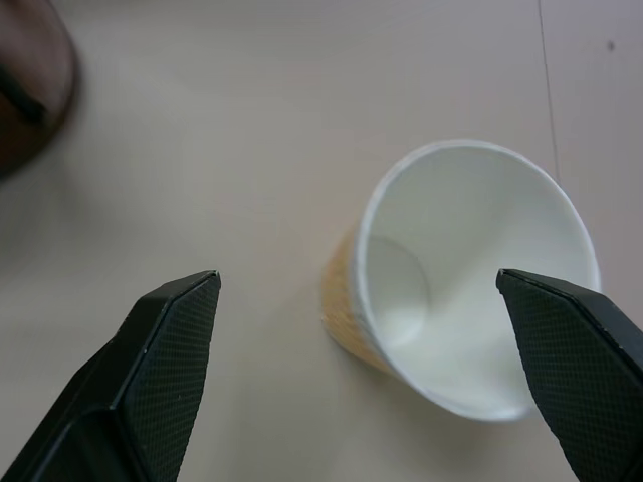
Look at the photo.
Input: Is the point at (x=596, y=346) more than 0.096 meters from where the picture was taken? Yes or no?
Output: no
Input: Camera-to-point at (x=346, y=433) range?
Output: approximately 0.167 meters
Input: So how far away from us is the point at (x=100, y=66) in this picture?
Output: approximately 0.174 meters
